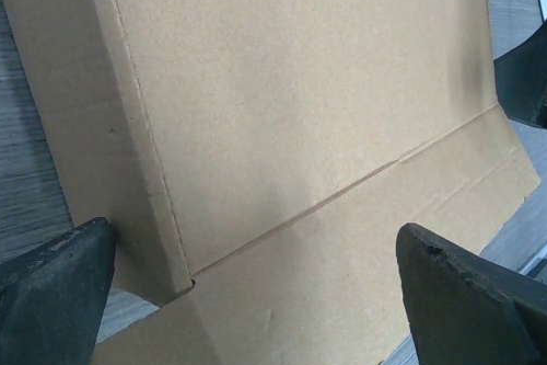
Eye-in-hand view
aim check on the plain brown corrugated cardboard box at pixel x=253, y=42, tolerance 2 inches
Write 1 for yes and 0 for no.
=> 1
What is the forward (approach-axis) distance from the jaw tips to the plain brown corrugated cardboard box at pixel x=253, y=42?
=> 2.2 inches
